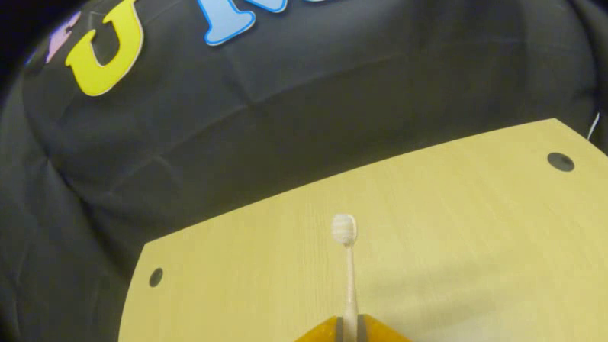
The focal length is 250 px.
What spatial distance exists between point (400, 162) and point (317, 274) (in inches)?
10.16

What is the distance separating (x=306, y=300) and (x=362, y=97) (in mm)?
411

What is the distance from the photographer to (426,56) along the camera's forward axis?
1.318ft

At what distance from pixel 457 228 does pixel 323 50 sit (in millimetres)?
400

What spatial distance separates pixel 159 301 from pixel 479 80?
2.560ft

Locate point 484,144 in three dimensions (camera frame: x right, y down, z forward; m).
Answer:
(0.321, -0.078, 0.378)

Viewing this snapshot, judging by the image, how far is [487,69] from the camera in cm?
39.0

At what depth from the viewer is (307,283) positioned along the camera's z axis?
0.272m

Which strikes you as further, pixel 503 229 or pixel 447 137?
pixel 447 137

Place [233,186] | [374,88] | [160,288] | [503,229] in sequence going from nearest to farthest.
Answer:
[503,229], [160,288], [374,88], [233,186]

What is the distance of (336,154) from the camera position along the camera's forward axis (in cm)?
54.0

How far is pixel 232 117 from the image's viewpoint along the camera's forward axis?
20.12 inches

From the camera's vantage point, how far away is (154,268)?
421mm

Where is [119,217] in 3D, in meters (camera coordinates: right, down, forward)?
(-0.659, 0.124, 0.699)

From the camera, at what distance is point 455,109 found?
45.2cm

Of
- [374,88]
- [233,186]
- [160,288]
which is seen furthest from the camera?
[233,186]

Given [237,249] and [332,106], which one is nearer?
[237,249]

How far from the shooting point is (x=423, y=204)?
315mm

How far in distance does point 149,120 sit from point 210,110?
172 mm

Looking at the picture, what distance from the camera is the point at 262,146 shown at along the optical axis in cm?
54.4

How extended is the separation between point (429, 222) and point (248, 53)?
0.452 m

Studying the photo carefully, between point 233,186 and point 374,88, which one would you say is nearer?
point 374,88

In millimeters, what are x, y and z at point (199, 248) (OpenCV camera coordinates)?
(-196, 147, 413)
